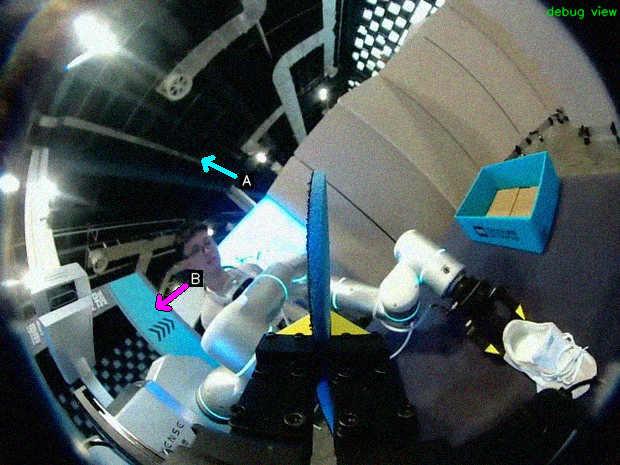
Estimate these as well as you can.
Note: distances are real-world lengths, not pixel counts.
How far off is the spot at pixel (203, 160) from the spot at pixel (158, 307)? 13.7 feet
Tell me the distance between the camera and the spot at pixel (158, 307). 5.8 feet
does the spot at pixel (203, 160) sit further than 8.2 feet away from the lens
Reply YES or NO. YES
